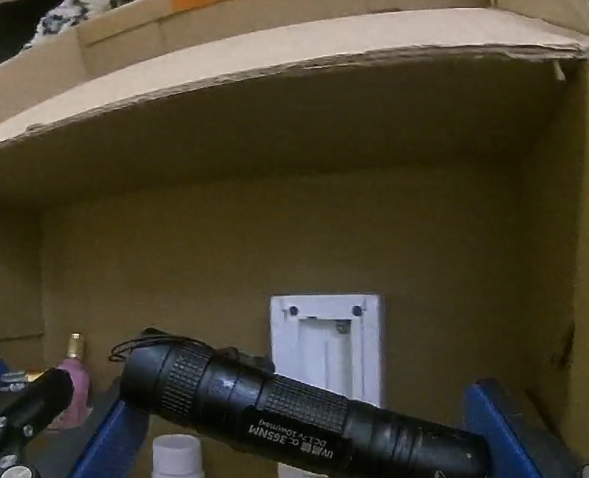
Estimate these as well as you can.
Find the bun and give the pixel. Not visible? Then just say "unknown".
unknown
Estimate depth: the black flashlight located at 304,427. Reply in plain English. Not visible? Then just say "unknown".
From the look of it, the black flashlight located at 304,427 is 0.094 m from the camera.
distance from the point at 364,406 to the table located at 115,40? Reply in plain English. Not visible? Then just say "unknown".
unknown
